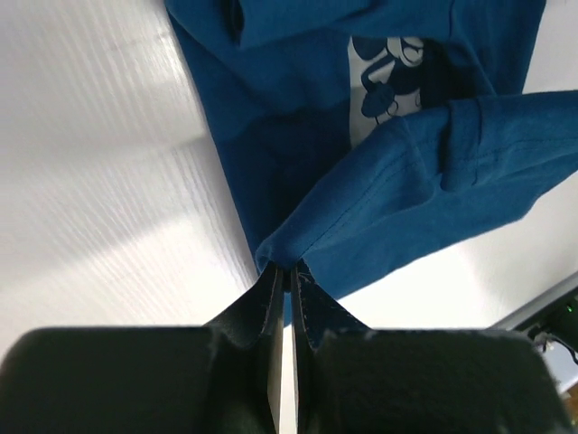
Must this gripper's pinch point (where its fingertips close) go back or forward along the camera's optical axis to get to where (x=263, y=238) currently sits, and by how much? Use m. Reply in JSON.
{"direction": "forward", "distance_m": 0.060}

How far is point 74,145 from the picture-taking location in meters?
0.157

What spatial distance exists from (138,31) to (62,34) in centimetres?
2.8

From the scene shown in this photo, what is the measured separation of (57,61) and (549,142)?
23.1 cm

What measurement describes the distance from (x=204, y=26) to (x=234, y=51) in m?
0.016

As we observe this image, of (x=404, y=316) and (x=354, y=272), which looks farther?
(x=404, y=316)

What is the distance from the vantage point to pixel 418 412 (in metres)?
0.029

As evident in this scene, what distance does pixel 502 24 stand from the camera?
21.0 centimetres

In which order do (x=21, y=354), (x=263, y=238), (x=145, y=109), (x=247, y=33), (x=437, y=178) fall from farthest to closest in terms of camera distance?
(x=263, y=238), (x=437, y=178), (x=145, y=109), (x=247, y=33), (x=21, y=354)

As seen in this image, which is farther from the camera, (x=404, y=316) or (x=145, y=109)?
(x=404, y=316)

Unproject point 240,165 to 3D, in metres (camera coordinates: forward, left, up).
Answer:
(0.186, 0.024, 0.034)

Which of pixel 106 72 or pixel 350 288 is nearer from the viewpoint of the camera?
pixel 106 72

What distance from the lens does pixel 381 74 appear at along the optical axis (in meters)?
0.195

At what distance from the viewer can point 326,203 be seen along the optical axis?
0.488 feet

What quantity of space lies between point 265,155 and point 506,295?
40.7cm

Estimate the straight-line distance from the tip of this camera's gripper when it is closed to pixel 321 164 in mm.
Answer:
83

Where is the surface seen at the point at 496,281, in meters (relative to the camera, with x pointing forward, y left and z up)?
(0.410, -0.248, -0.060)

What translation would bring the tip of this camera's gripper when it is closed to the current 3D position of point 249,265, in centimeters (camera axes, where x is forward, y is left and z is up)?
(8.8, 2.3, -0.6)

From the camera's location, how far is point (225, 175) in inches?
7.39

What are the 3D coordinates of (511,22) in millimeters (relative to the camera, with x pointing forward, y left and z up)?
(212, -140, 129)

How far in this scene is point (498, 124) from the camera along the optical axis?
166 mm

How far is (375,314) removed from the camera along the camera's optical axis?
1.101 ft

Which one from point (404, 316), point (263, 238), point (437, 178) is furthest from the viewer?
point (404, 316)

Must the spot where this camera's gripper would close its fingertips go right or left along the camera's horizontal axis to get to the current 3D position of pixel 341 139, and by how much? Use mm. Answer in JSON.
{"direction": "right", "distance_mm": 34}

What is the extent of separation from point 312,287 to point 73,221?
133 mm

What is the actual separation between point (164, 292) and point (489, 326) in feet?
1.482

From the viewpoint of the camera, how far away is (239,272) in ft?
0.778
